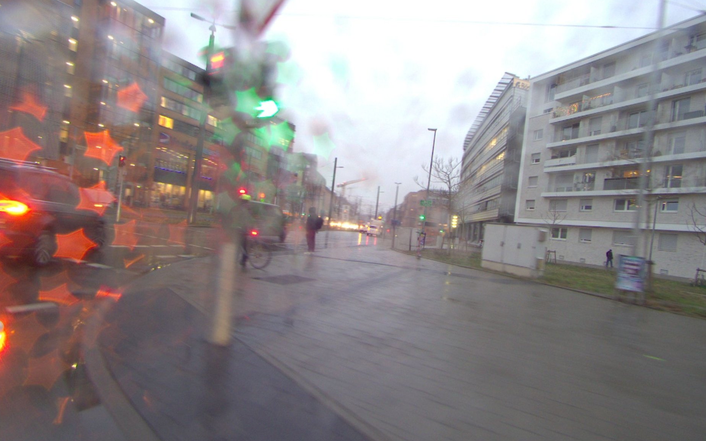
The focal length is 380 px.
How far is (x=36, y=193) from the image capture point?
621 cm

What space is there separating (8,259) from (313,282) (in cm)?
534

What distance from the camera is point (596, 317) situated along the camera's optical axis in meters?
7.57

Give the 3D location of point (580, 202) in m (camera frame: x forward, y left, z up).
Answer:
(39.68, -24.17, 1.86)

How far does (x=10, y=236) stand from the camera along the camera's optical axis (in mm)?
5904

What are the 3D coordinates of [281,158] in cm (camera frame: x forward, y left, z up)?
(3288, 624, 517)

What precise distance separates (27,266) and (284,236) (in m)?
14.7

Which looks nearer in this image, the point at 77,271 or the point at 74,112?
the point at 77,271

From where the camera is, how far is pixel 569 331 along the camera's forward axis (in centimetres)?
609

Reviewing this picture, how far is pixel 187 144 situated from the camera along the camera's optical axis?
7060cm

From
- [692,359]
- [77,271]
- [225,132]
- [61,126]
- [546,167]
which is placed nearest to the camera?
[692,359]

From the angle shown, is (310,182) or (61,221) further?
(310,182)

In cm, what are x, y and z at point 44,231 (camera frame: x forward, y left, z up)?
(676, 551, -19)

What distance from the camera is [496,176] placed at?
185ft

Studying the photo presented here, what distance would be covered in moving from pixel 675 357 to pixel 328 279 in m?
6.44

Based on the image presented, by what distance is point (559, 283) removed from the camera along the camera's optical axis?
1296 centimetres

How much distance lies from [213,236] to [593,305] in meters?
15.3

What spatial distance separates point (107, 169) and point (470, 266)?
58.4 m

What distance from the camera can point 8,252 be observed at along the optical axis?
5853 mm

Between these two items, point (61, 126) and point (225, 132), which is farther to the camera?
point (225, 132)

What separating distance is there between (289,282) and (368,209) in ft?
229

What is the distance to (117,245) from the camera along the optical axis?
11.0 metres

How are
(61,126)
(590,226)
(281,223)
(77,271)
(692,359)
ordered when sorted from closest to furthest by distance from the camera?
(692,359) → (77,271) → (281,223) → (590,226) → (61,126)
